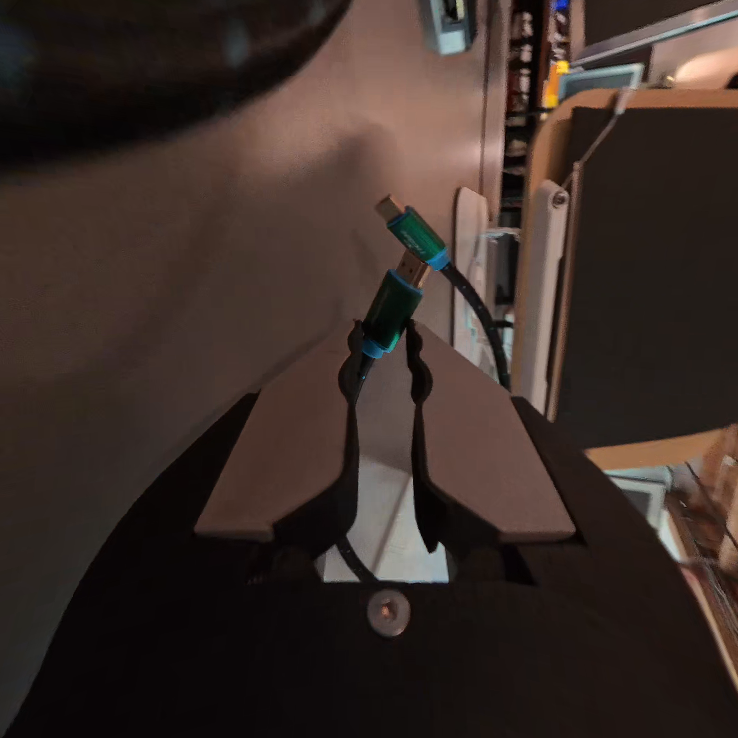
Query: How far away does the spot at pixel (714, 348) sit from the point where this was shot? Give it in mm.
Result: approx. 346 mm
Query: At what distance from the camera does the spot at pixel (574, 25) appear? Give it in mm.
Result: approx. 584 mm
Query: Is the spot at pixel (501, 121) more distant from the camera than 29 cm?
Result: yes
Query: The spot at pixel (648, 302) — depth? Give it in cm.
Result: approx. 31.2 cm
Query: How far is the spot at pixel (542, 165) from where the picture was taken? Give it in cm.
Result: approx. 27.5 cm
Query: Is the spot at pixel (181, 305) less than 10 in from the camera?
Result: yes
